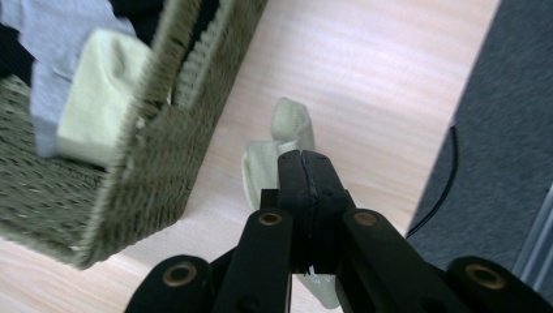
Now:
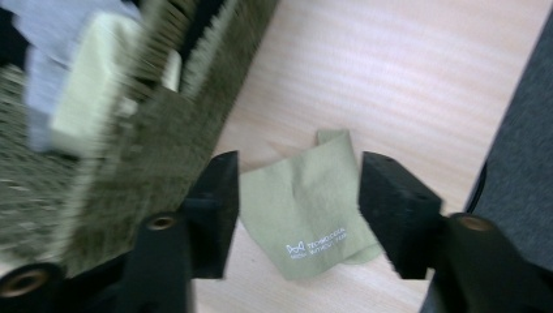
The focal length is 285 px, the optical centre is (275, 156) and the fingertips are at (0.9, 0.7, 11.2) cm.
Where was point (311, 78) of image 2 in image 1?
[290, 87]
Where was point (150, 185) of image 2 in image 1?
[155, 185]
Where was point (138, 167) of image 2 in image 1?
[146, 171]
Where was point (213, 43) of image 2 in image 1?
[204, 64]
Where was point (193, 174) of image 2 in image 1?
[189, 173]
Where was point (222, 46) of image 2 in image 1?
[212, 65]
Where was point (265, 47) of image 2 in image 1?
[249, 59]
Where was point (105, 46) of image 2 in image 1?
[103, 59]
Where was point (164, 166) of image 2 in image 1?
[166, 168]
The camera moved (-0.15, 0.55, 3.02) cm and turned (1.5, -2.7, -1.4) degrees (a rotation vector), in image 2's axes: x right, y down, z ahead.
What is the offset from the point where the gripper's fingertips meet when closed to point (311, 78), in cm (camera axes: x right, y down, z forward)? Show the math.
In image 1: (290, 87)
Lens distortion: small
Without the rotation = (290, 87) rotated by (-1.5, 2.7, 1.4) degrees = (305, 95)
Disparity in y = 95 - 78 = 17 px
Pixels from centre = 95 - 156 = -61 px
Depth = (focal length · move down - pixels from centre · move ahead) / disparity = (285 · 0.55 - (-61) · 3.02) / 17 = (156.75 - (-184.22)) / 17 = 340.97 / 17 = 20.1 cm
Right of the camera = (x - centre x) · depth / focal length = (311 - 275) · 20.1 / 285 = 2.5 cm
Down from the camera = (y - centre y) · depth / focal length = (78 - 156) · 20.1 / 285 = -5.5 cm
Offset = (right, down, depth) - fingertips = (2.5, -5.5, 20.1) - (0.9, 0.7, 11.2) = (1.6, -6.2, 8.9) cm
Between the fingers? no
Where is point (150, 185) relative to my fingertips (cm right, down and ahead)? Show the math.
In image 1: (155, 185)
Lens distortion: small
Without the rotation = (155, 185) rotated by (-1.5, 2.7, 1.4) degrees = (169, 189)
Disparity in x = 169 - 150 = 19 px
Pixels from centre = 169 - 275 = -106 px
Depth = (focal length · move right - pixels from centre · move ahead) / disparity = (285 · (-0.15) - (-106) · 3.02) / 19 = (-42.75 - (-320.12)) / 19 = 277.37 / 19 = 14.6 cm
Right of the camera = (x - centre x) · depth / focal length = (150 - 275) · 14.6 / 285 = -6.4 cm
Down from the camera = (y - centre y) · depth / focal length = (185 - 156) · 14.6 / 285 = 1.5 cm
Offset = (right, down, depth) - fingertips = (-6.4, 1.5, 14.6) - (0.9, 0.7, 11.2) = (-7.3, 0.8, 3.4) cm
Between the fingers? no
